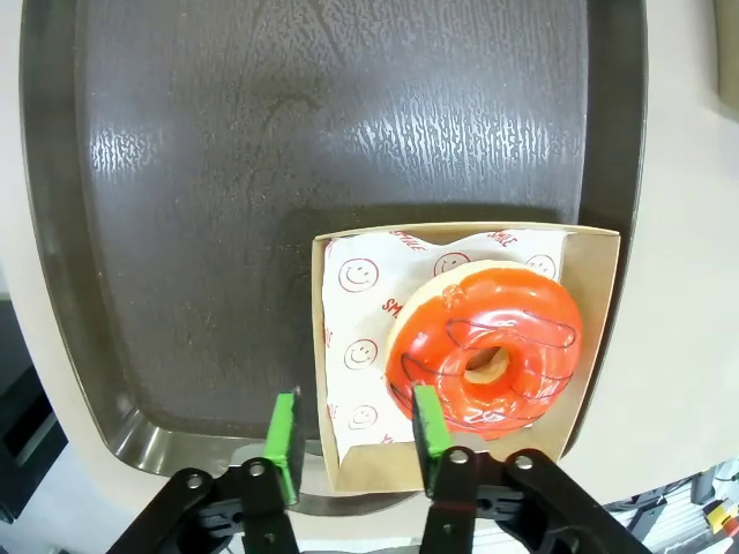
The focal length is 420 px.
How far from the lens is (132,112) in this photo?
0.16 meters

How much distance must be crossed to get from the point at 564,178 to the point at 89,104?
235mm

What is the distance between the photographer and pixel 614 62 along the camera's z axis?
0.15m

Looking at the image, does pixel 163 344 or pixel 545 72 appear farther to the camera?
pixel 163 344

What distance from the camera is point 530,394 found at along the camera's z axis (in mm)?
183

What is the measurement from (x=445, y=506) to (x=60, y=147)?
218 mm

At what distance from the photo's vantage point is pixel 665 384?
24.3 cm

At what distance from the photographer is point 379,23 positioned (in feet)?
0.51

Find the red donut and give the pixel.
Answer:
(485, 350)

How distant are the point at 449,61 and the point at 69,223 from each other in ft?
0.65

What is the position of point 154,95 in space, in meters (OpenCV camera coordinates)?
(-0.098, -0.086, 0.161)

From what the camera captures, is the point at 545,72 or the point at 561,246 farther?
the point at 561,246

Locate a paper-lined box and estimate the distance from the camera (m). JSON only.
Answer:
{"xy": [595, 335], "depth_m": 0.181}

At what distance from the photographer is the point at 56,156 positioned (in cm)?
15.7

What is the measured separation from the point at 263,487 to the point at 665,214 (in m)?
0.24

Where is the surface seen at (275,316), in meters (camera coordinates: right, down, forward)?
(-0.047, 0.017, 0.205)

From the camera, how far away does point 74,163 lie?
168 mm

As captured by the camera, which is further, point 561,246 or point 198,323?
point 198,323

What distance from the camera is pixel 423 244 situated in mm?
173
